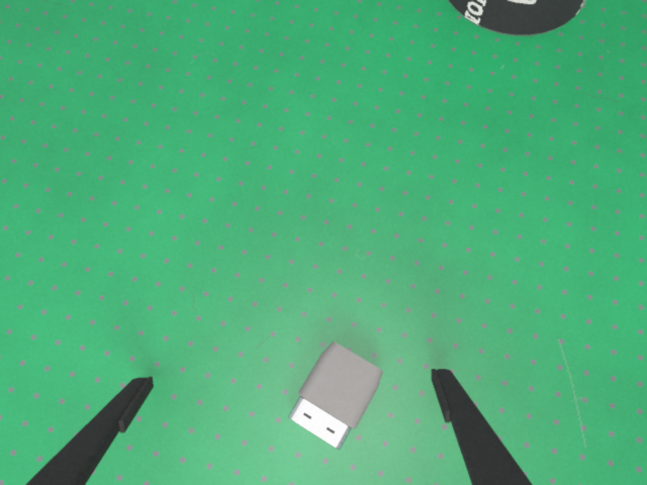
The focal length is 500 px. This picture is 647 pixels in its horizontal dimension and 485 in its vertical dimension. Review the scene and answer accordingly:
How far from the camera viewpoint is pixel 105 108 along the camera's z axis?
0.761 ft

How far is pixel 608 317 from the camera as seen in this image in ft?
0.62

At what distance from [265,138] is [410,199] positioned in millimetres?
70

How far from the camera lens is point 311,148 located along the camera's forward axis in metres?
0.22

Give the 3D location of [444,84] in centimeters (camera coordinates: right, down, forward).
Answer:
(5.6, -7.3, 22.9)

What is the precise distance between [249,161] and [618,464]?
184 millimetres

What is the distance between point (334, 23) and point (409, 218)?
0.354ft

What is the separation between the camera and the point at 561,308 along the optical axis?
0.19 m

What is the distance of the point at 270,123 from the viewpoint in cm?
22.6

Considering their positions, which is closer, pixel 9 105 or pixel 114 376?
pixel 114 376

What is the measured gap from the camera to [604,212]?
0.668 ft

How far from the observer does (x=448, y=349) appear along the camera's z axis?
7.41 inches

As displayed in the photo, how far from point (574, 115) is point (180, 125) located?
0.583ft

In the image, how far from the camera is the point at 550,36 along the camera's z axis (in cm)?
23.5

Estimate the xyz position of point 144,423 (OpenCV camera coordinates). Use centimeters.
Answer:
(-6.5, 6.6, 18.5)
